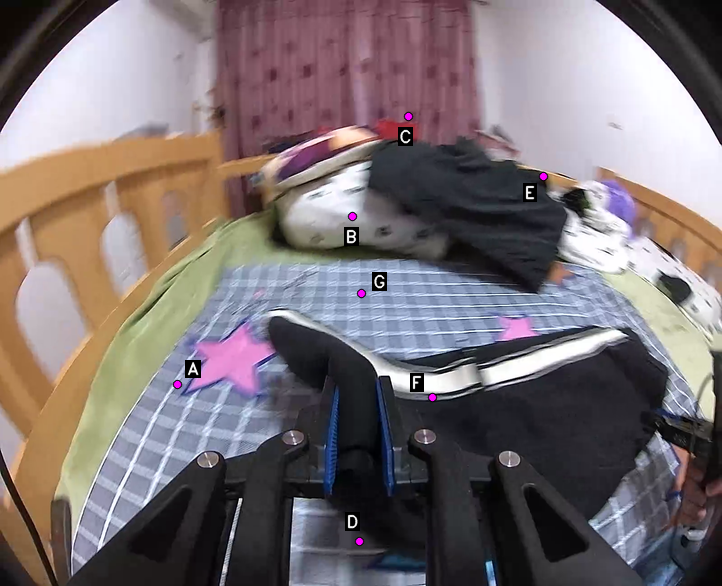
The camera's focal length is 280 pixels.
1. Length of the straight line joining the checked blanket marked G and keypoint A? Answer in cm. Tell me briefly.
Looks like 36.0 cm.
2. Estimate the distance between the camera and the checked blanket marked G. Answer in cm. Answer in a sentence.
The camera is 52.6 cm from the checked blanket marked G.
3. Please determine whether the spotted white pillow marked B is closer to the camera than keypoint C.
Yes.
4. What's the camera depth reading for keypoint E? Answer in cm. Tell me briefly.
It's 73.8 cm away.
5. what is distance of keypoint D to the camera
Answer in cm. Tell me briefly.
Looks like 18.1 cm.
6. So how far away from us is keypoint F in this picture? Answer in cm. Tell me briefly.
I'd say 30.1 cm.
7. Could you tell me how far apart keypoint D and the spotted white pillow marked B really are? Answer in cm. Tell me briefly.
Around 58.9 cm.
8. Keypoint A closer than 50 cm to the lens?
Yes.
